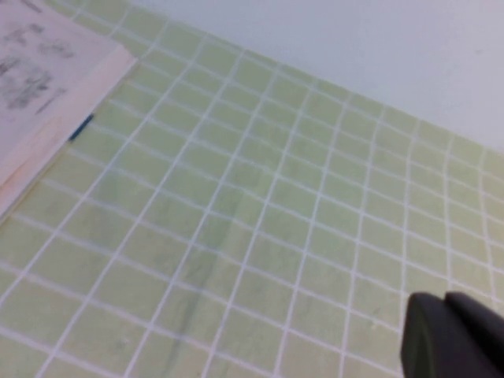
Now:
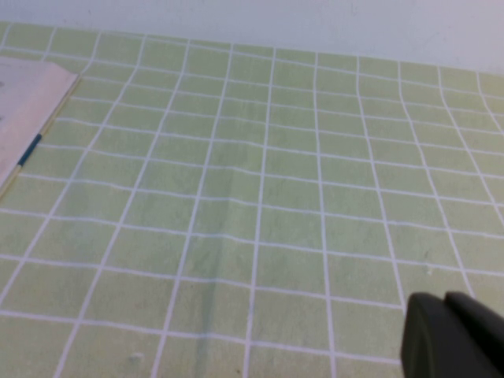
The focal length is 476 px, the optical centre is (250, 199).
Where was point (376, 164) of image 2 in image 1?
[364, 217]
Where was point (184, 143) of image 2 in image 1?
[209, 154]
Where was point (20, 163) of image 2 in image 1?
[70, 139]
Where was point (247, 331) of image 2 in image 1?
[215, 341]
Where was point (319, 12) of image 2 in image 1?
[362, 57]
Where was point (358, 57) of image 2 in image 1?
[385, 106]
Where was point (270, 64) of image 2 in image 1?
[305, 90]
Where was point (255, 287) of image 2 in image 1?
[231, 305]
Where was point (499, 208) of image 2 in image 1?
[452, 284]
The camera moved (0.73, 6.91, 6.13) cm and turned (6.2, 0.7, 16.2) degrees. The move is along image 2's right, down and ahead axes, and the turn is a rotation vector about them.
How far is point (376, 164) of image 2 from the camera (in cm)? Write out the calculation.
Match in image 1: (364, 217)
Lens distortion: small
With the camera's turn undone = (364, 217) rotated by (-6.2, -0.7, -16.2) degrees = (366, 236)
Disparity in y = 236 - 164 = 72 px
Pixels from centre = 236 - 199 = 37 px
Depth = (focal length × move down - pixels from centre × move ahead) / disparity = (476 × 6.91 - 37 × 6.13) / 72 = (3289.16 - 226.81) / 72 = 3062.35 / 72 = 42.5 cm
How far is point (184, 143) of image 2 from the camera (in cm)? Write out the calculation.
Match in image 1: (209, 154)
Lens distortion: small
With the camera's turn undone = (209, 154) rotated by (-6.2, -0.7, -16.2) degrees = (200, 219)
Disparity in y = 219 - 143 = 76 px
Pixels from centre = 219 - 199 = 20 px
Depth = (focal length × move down - pixels from centre × move ahead) / disparity = (476 × 6.91 - 20 × 6.13) / 76 = (3289.16 - 122.6) / 76 = 3166.56 / 76 = 41.7 cm
